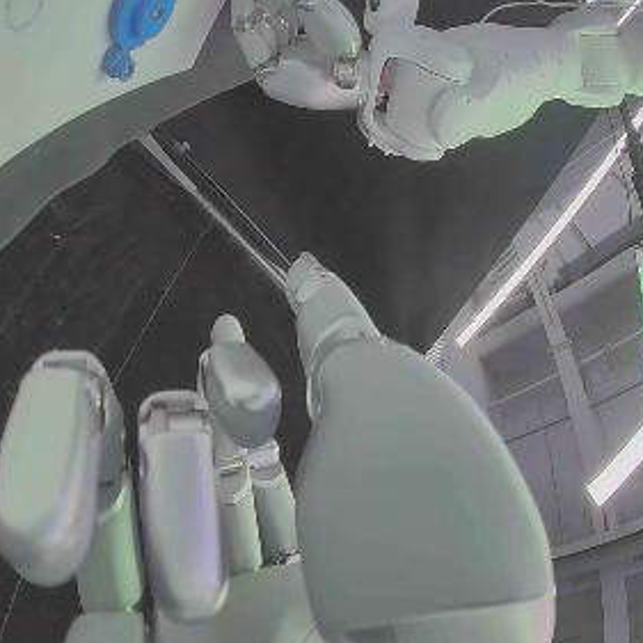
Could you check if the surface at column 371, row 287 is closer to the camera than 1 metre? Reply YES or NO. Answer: NO
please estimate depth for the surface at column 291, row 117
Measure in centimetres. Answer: 101.4 centimetres
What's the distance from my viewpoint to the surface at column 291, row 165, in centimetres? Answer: 108.7 centimetres
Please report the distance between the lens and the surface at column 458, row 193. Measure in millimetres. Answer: 1212 millimetres
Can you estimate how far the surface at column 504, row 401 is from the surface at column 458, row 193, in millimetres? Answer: 1938 millimetres
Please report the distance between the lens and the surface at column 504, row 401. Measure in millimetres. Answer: 2476 millimetres
